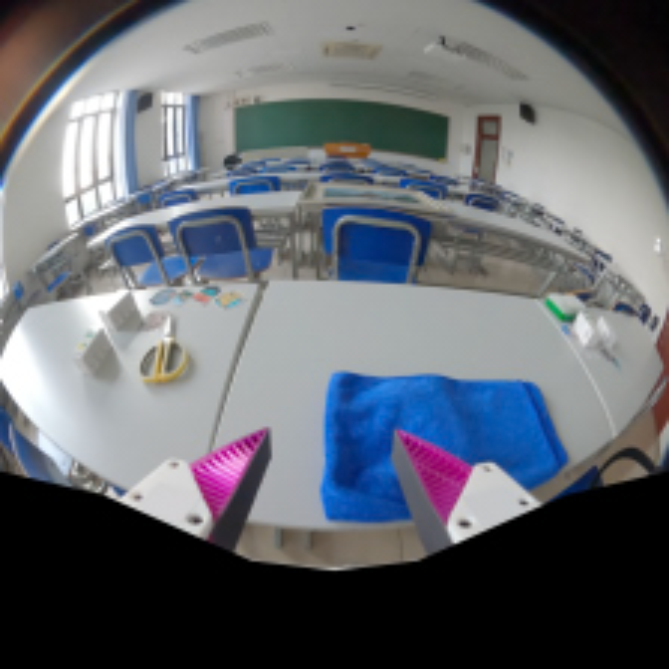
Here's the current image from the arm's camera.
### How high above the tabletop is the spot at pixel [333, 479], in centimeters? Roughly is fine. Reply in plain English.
The spot at pixel [333, 479] is 3cm above the tabletop.

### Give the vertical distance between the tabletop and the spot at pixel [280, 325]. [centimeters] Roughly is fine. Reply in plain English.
The spot at pixel [280, 325] is 0cm above the tabletop.

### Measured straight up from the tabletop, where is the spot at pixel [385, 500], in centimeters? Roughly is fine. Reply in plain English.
The spot at pixel [385, 500] is 2cm above the tabletop.

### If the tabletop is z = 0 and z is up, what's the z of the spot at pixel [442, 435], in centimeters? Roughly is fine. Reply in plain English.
Relative to the tabletop, the height of the spot at pixel [442, 435] is 3cm.

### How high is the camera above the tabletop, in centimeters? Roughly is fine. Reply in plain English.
The lens's height over the tabletop is 25cm.

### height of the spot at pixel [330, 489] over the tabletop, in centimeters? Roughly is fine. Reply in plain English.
Measured up from the tabletop, the spot at pixel [330, 489] is at 3cm.

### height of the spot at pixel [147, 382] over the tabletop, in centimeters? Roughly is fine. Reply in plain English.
The spot at pixel [147, 382] is 0cm above the tabletop.

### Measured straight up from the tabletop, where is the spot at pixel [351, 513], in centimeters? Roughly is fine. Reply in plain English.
Measured up from the tabletop, the spot at pixel [351, 513] is at 2cm.

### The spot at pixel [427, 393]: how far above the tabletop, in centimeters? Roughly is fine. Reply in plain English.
Measured up from the tabletop, the spot at pixel [427, 393] is at 3cm.

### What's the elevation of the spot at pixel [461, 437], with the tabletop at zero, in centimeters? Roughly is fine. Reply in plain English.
Relative to the tabletop, the height of the spot at pixel [461, 437] is 3cm.

